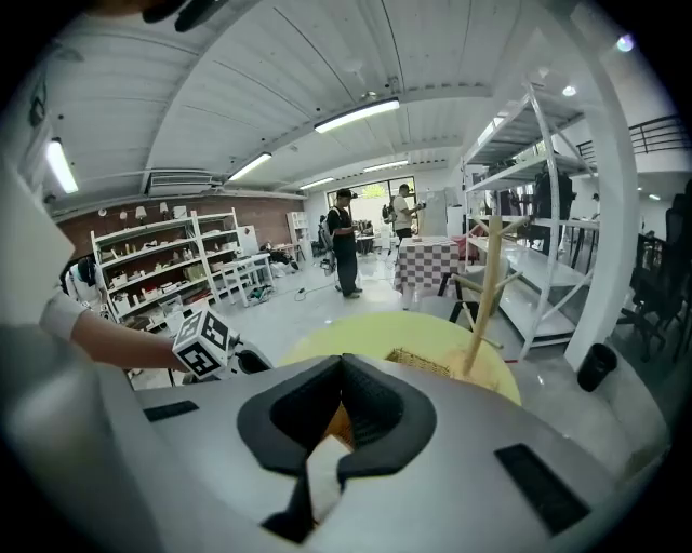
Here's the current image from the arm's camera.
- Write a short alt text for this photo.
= Fisheye view from a gripper facing a round yellow table in a bright workshop with white shelving.
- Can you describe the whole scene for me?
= This is a wide fisheye view of a bright indoor workspace with a white ceiling, strip lights and white shelving on both sides. A gripper with dark jaws fills the foreground, with a round yellow table holding a wooden stand just beyond it. At the left an arm reaches in near a cube printed with black and white markers, and farther back there are people and a table with a checkered cloth.
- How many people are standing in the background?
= Two people are standing in the background.
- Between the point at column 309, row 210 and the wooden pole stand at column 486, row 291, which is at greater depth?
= point at column 309, row 210
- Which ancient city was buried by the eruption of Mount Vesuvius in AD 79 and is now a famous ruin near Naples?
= Pompeii
